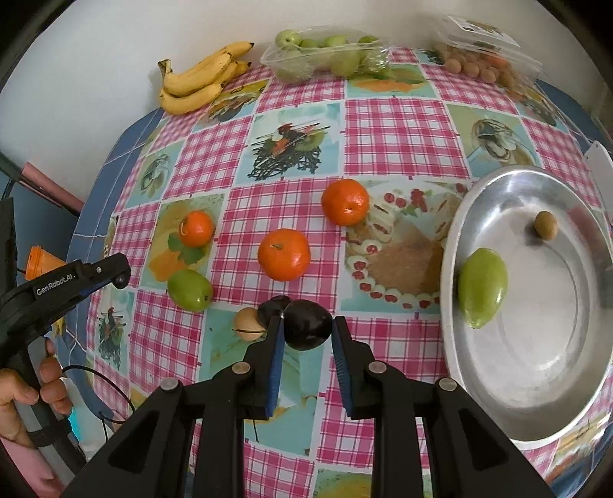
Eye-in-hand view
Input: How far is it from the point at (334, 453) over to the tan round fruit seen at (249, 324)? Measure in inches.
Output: 4.8
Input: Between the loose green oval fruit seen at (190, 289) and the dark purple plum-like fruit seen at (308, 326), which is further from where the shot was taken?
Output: loose green oval fruit
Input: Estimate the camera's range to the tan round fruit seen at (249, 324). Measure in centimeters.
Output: 16.5
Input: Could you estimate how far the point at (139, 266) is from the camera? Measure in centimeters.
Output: 25.1
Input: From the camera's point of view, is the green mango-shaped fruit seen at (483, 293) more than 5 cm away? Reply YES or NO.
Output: YES
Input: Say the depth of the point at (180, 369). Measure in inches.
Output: 7.5
